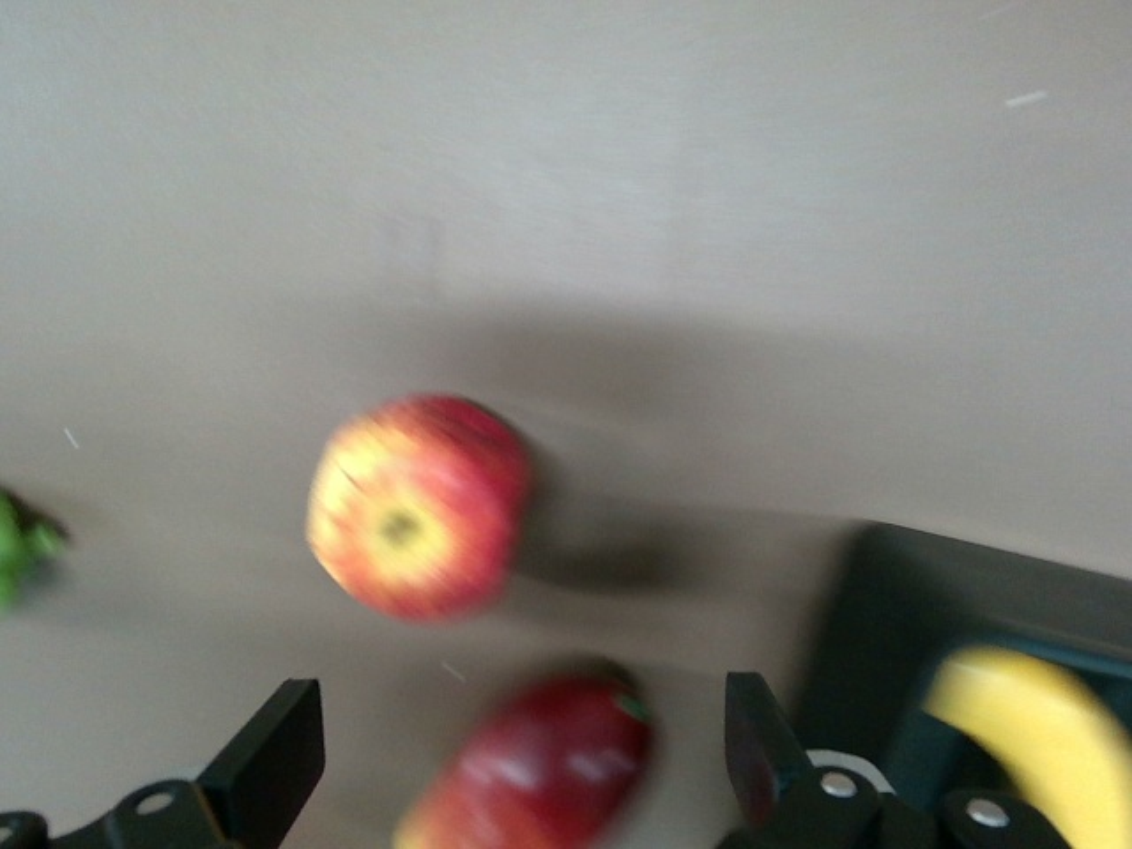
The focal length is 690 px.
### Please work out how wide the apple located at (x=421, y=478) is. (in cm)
approximately 6.7 cm

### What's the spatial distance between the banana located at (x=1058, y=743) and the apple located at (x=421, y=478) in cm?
approximately 24.0 cm

